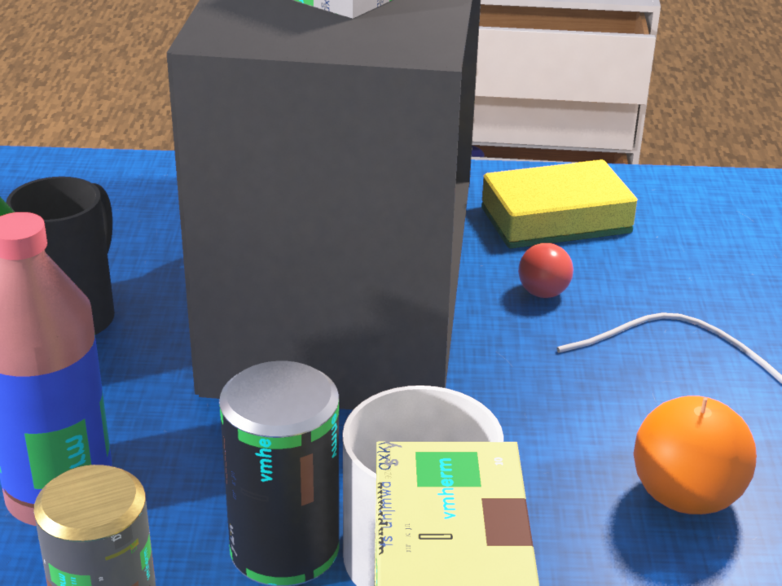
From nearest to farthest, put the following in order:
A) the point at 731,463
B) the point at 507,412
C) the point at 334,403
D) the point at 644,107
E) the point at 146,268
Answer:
the point at 334,403 < the point at 731,463 < the point at 507,412 < the point at 146,268 < the point at 644,107

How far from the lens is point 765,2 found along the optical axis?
418.3 centimetres

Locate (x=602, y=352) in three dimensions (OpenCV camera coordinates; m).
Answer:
(0.157, 0.044, 0.959)

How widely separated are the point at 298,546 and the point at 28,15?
3.547m

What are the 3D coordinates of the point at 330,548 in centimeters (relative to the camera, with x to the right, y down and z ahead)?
(-3.6, 15.0, 75.9)

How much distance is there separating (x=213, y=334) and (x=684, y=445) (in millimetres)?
318

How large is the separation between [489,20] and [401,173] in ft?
5.418

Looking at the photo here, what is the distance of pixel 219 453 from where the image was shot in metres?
0.857

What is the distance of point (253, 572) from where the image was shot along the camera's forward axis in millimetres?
753

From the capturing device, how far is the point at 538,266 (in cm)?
99.2

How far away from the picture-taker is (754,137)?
11.050 feet

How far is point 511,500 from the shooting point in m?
0.569

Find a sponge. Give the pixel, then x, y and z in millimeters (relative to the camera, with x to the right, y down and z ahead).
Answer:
(558,203), at (139, -74, 1075)

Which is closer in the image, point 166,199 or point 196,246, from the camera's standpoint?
point 196,246

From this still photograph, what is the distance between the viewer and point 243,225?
0.824 metres

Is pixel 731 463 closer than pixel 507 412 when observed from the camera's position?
Yes

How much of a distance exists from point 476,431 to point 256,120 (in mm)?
230

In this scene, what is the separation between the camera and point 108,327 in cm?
97.4

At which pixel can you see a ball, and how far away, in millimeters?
(546,270), 991 millimeters
